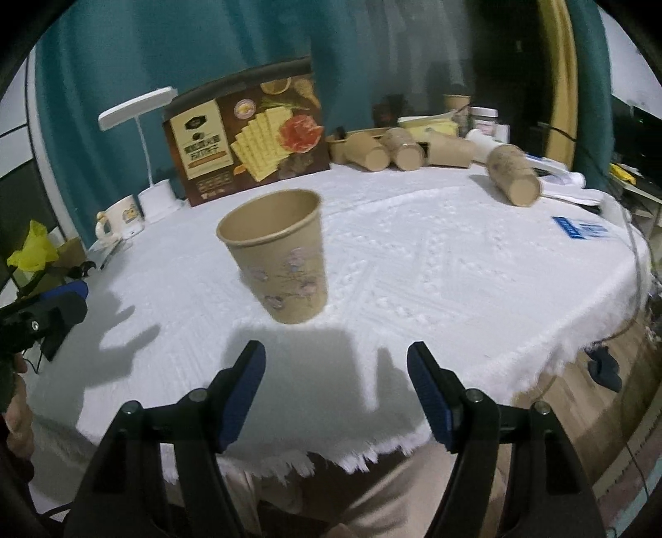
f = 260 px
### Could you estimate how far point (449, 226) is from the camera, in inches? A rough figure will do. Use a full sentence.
The distance from the camera to point (449, 226) is 10 inches.

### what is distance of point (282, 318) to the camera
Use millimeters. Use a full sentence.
From the viewpoint of this photo, point (282, 318) is 191 millimeters away.

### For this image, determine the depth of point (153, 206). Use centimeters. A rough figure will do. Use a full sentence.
Measured from the camera, point (153, 206) is 49 centimeters away.

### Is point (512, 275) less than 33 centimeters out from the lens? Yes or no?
Yes

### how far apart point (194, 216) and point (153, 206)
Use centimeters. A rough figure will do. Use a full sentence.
A straight line from point (194, 216) to point (153, 206) would be 18 centimeters long.

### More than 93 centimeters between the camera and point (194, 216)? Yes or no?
No

